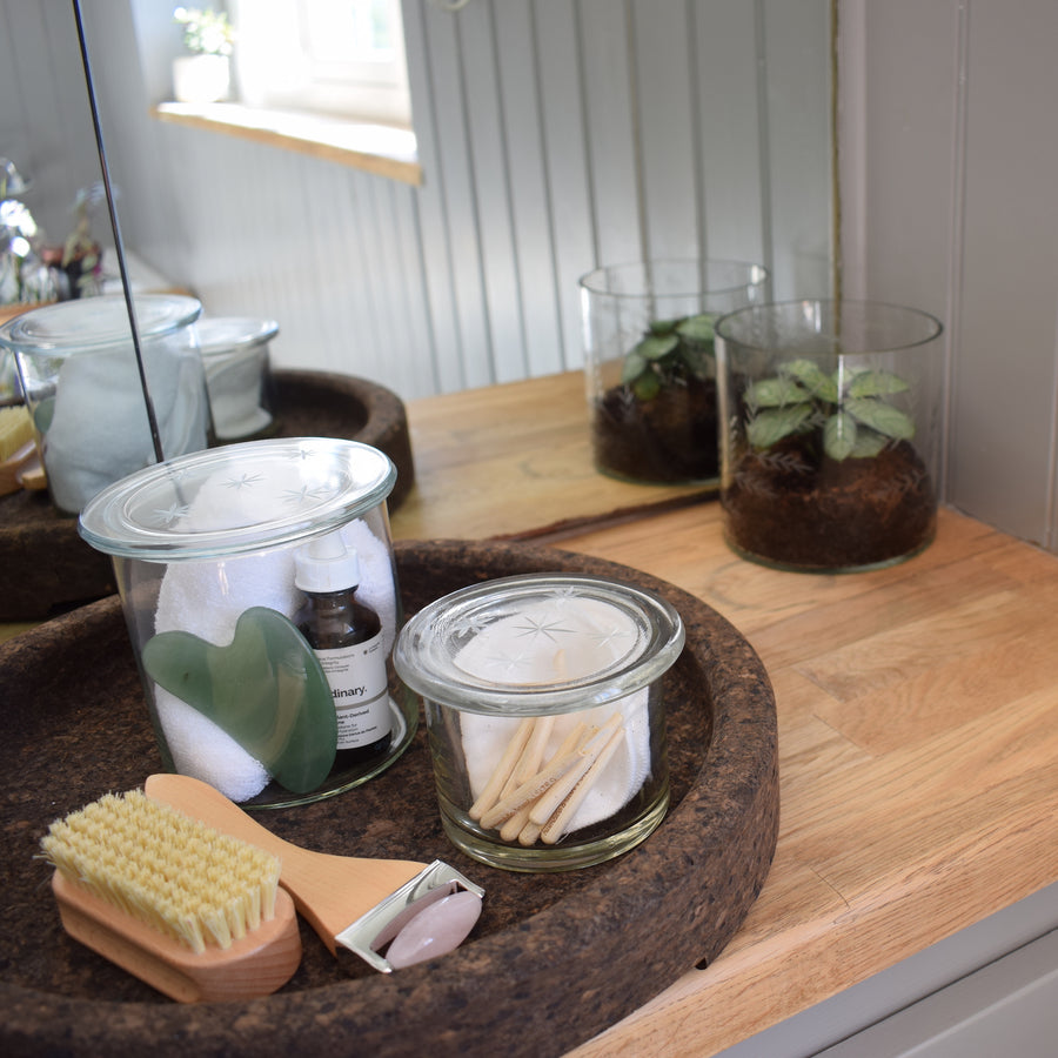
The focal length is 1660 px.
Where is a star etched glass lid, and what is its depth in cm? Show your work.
Position in the image: (236, 499)
Edge pixels: (79, 529), (394, 468)
Size in the image = sqrt((394 - 79)^2 + (529 - 468)^2) = 321 px
Real size ≈ 12.0 cm
Depth = focal length * real size / size in the image = 1660 * 12.0 / 321 = 62.1 cm
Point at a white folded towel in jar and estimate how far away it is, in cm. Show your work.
Position in the image: (220, 611)
Edge pixels: (182, 774), (274, 501)
Size in the image = sqrt((274 - 182)^2 + (774 - 501)^2) = 288 px
Real size ≈ 10.6 cm
Depth = focal length * real size / size in the image = 1660 * 10.6 / 288 = 61.1 cm
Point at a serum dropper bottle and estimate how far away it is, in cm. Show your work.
Position in the image: (346, 647)
Edge pixels: (320, 538), (372, 759)
Size in the image = sqrt((372 - 320)^2 + (759 - 538)^2) = 227 px
Real size ≈ 8.5 cm
Depth = focal length * real size / size in the image = 1660 * 8.5 / 227 = 62.2 cm
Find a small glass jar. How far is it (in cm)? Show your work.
Position in the image: (253, 610)
Edge pixels: (232, 444), (278, 804)
Size in the image = sqrt((278 - 232)^2 + (804 - 444)^2) = 363 px
Real size ≈ 13.4 cm
Depth = focal length * real size / size in the image = 1660 * 13.4 / 363 = 61.3 cm
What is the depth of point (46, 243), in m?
0.724
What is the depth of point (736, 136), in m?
0.925
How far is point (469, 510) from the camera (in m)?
0.906
